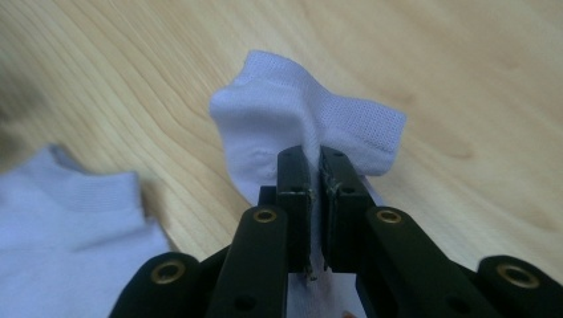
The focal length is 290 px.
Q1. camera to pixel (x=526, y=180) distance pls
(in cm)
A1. Its depth is about 15.0 cm.

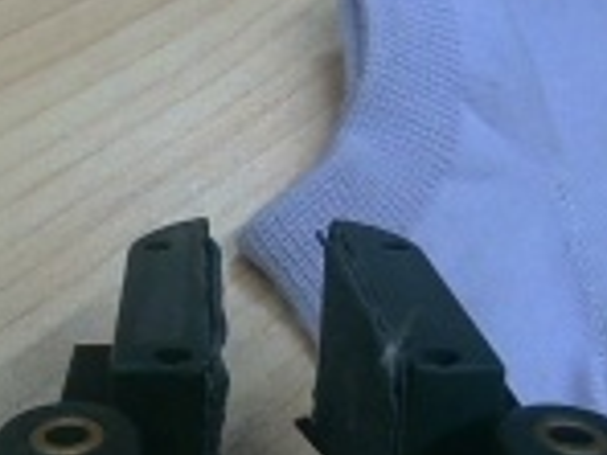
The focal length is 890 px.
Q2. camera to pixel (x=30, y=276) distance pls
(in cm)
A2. Its depth is about 12.7 cm.

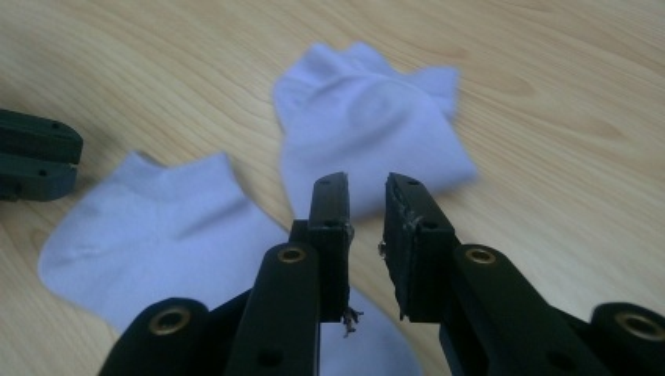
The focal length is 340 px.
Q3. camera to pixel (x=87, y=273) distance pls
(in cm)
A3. Its depth is about 15.6 cm.

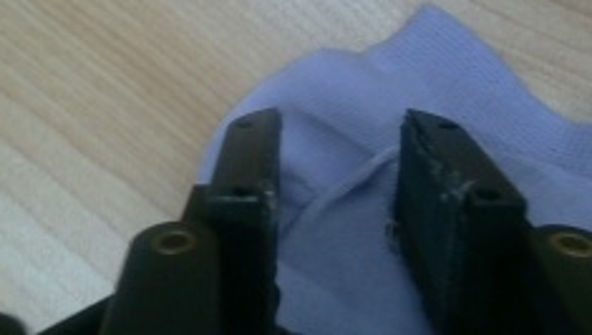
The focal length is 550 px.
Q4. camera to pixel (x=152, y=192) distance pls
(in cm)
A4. Its depth is about 12.1 cm.

